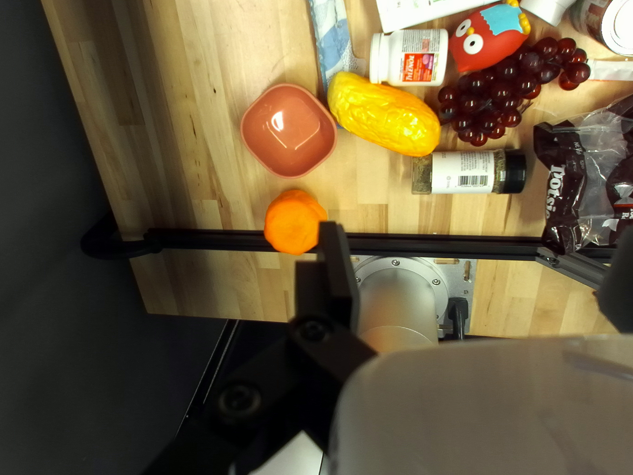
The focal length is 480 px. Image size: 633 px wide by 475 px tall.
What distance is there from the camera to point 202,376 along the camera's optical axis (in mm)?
974

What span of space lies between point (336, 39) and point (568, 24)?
204mm

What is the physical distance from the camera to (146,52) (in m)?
0.509

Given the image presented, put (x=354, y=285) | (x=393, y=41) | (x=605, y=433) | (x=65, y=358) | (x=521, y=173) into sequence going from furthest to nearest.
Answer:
1. (x=65, y=358)
2. (x=521, y=173)
3. (x=393, y=41)
4. (x=354, y=285)
5. (x=605, y=433)

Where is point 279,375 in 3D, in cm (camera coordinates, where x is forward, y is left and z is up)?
(9.8, 0.8, -2.8)

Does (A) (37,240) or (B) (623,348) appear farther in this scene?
(A) (37,240)

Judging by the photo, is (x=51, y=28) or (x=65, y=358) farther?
(x=65, y=358)

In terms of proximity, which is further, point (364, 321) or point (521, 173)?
point (364, 321)

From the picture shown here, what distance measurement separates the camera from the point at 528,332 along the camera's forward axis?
63.0 centimetres

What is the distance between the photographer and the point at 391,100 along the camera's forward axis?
454 millimetres

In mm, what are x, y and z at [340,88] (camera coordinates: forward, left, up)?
(465, -22, 144)

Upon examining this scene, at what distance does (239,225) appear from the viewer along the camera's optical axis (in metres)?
0.612

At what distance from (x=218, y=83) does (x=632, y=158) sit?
0.407 meters

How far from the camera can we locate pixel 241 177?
1.883ft

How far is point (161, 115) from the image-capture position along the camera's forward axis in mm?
546

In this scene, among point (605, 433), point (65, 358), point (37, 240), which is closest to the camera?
point (605, 433)

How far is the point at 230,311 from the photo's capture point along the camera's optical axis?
0.699 meters

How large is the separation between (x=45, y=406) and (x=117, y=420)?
0.516ft

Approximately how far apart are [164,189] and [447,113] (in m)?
0.352

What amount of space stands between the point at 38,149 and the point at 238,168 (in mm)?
236

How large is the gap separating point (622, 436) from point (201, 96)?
20.64 inches

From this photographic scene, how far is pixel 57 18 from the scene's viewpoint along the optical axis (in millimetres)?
504

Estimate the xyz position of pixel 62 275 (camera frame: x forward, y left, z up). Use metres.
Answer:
(0.581, 0.322, -0.048)
